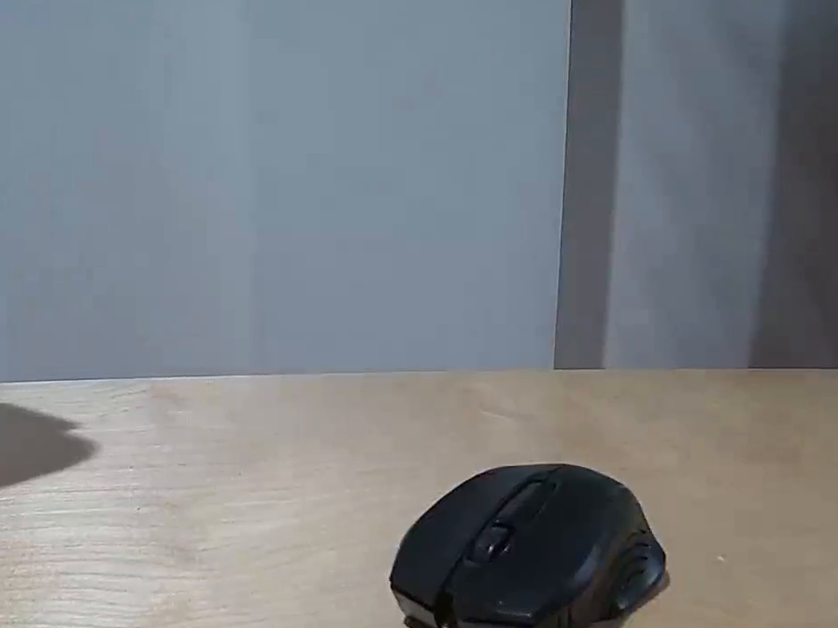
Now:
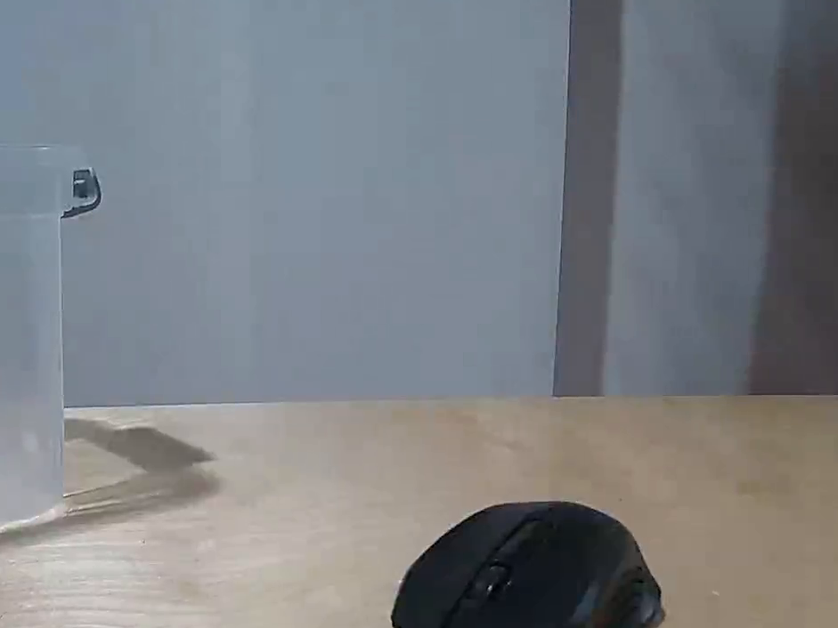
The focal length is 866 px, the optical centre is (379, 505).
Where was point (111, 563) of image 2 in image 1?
[105, 530]
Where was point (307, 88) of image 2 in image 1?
[306, 65]
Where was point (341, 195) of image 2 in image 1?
[340, 173]
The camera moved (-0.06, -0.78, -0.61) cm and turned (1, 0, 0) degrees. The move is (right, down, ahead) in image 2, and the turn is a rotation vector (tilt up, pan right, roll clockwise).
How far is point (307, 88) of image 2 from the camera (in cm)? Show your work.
Same point in image 1: (306, 65)
Lens distortion: too large to triangulate
Depth: about 129.3 cm
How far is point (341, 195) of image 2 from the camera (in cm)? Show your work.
Same point in image 1: (340, 173)
Lens distortion: small
Corrected for the turn = (340, 173) rotated by (-1, 0, 0) degrees = (340, 190)
Disparity in y = 190 - 195 = -5 px, too small to triangulate
Depth: about 134.9 cm
